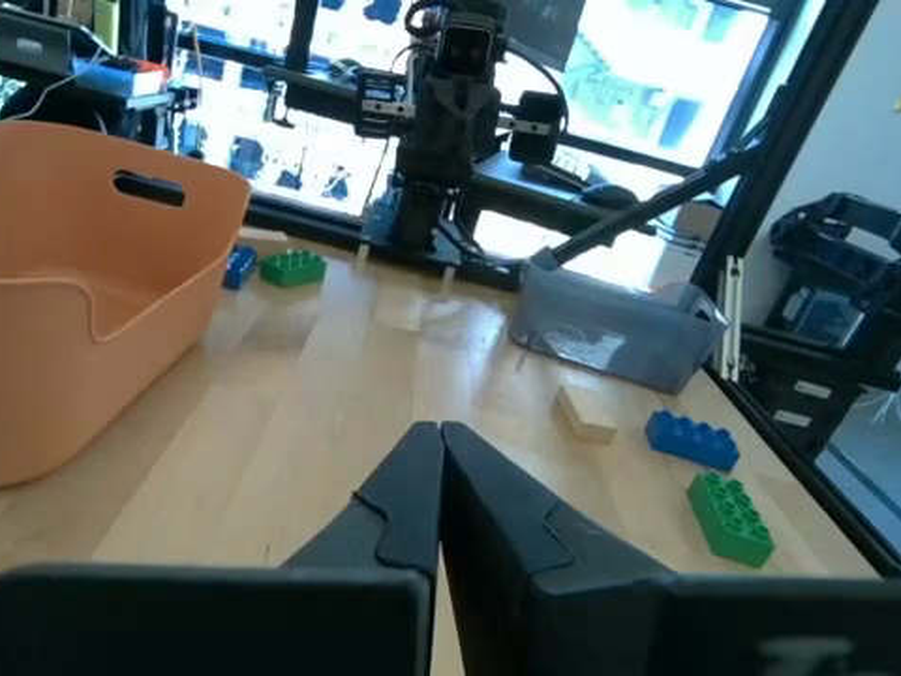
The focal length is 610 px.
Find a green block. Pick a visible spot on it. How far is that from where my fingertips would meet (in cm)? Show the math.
Where the fingertips would meet: at (439, 449), depth ≈ 11.0 cm
Green block: at (734, 528), depth ≈ 38.0 cm
Ahead = object depth - fingertip depth = 38.0 - 11.0 = 27.0 cm
Right of the fingertips ≈ 21.2 cm
Down from the fingertips ≈ 9.8 cm
Straight-line distance = sqrt(ahead^2 + right^2 + down^2) = sqrt(27.0^2 + 21.2^2 + 9.8^2) = 35.7 cm
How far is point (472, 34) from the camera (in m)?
0.609
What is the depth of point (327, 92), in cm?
112.4
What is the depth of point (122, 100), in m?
1.766
